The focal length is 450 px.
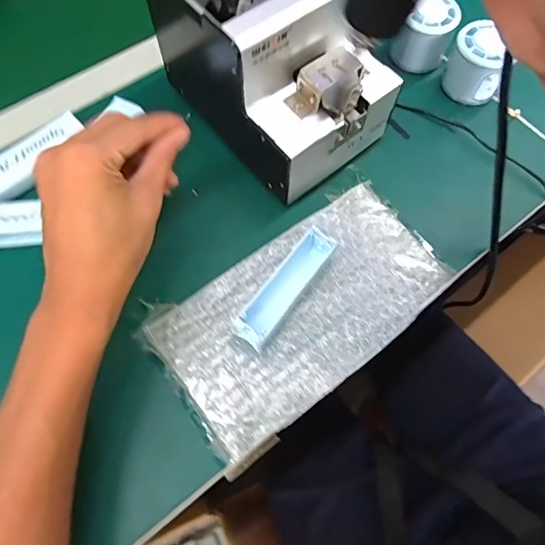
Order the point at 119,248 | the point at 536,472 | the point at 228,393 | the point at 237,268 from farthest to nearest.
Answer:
the point at 536,472 → the point at 237,268 → the point at 228,393 → the point at 119,248

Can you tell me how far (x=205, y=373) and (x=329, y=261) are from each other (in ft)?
0.433

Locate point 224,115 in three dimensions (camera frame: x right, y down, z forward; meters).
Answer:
(-0.043, -0.138, 0.385)

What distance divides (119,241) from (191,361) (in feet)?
0.387

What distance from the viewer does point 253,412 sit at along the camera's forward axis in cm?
34.1

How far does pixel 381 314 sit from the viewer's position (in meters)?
0.364

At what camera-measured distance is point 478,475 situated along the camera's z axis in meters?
0.447

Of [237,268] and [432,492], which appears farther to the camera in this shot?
[432,492]

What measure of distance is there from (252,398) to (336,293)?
0.339 feet

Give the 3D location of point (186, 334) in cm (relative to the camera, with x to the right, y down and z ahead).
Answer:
(-6.6, 4.6, 36.0)

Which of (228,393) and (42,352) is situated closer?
(42,352)

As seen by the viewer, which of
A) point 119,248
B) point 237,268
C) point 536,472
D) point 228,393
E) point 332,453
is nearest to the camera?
point 119,248

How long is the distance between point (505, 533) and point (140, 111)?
479 mm

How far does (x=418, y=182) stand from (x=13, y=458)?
37.2 centimetres

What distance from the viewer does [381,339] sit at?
357 mm

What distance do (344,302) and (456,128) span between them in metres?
0.210

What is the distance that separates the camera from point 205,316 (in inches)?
14.34

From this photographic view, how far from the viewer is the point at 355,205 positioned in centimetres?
40.0

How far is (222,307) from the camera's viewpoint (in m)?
0.368

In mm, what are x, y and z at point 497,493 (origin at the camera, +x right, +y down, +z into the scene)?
(199, 193, 423)

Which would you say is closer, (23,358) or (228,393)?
(23,358)

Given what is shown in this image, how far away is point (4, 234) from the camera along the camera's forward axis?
0.373 m

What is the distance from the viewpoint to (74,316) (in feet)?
0.900
